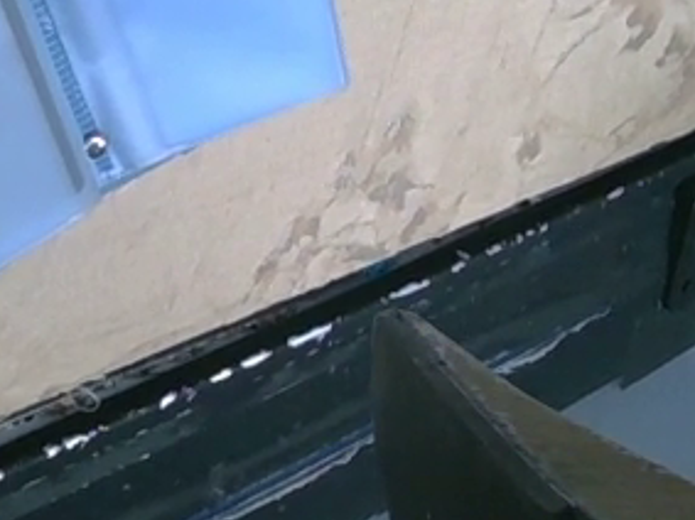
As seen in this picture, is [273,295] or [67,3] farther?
[273,295]

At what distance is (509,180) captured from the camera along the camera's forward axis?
40.6 centimetres

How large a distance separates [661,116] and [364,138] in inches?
6.71

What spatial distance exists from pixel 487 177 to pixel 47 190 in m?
0.189

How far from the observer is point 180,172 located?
0.295 meters

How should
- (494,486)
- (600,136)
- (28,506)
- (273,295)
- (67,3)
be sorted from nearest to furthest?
(494,486) → (67,3) → (28,506) → (273,295) → (600,136)

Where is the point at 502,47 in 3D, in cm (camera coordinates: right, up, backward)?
(5.1, 7.2, -36.2)

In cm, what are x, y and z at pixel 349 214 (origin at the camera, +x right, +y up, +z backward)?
(0.0, 1.6, -35.5)

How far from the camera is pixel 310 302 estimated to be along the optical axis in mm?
366

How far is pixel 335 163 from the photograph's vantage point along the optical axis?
33.6cm

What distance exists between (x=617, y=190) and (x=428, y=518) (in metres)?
0.358

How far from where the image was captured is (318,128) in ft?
1.060

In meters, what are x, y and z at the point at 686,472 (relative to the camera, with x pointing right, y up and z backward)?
(0.192, -0.120, -0.658)

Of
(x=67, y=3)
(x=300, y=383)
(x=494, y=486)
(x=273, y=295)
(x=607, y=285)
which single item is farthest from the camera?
(x=607, y=285)

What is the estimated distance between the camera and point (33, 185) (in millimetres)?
248

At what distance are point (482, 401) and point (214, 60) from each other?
0.173 m

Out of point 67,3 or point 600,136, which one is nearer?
point 67,3

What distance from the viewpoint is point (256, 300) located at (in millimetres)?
346

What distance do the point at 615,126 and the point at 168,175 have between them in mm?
214

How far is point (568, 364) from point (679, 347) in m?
0.097

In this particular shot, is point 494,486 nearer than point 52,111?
Yes

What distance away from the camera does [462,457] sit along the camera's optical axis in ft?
0.341

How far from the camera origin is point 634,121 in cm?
44.5
